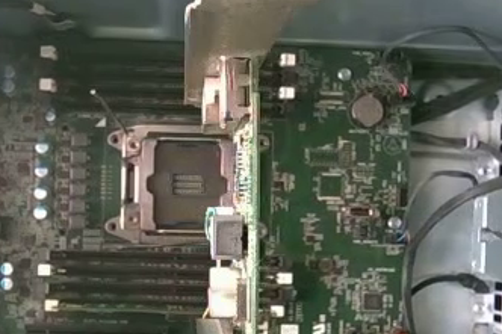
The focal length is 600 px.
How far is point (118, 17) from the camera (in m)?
0.351
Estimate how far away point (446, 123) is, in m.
0.400
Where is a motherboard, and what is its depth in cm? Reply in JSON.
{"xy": [94, 203], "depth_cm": 38.0}
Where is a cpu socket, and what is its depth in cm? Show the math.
Position in the image: (177, 170)
Opposite edges: (169, 243), (171, 126)
Apparent size = √((171 − 169)² + (243 − 126)²) = 117 px
Real size ≈ 7.4 cm
Depth = focal length × real size / apparent size = 600 × 7.4 / 117 = 37.9 cm
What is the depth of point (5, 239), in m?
0.379
